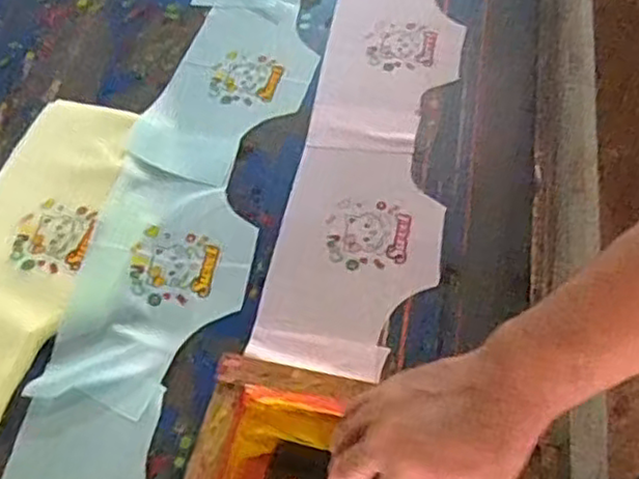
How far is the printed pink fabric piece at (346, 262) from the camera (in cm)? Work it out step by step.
Endpoints: (388, 153), (327, 374)
Physical size ≈ 21.8 cm
Size in pixels = √((388 - 327)² + (374 - 153)²) = 229 px
Focal length ≈ 700 px
Distance from the camera = focal length × physical size / size in pixels = 700 × 21.8 / 229 = 66.6 cm
